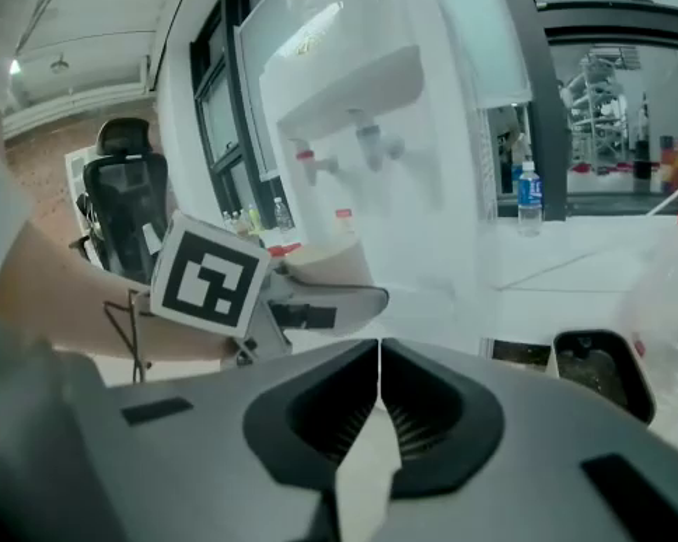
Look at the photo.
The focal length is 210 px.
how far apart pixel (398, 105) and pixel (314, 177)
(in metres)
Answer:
Just about 0.138 metres.
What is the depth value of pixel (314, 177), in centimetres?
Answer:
I'd estimate 26.4 centimetres.
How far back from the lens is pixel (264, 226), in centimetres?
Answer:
Its depth is about 160.1 centimetres.
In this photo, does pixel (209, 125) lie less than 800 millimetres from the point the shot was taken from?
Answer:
No
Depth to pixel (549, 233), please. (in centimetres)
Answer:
It's about 41.5 centimetres away.
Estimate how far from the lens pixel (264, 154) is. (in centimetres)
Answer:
Depth: 134.8 centimetres.
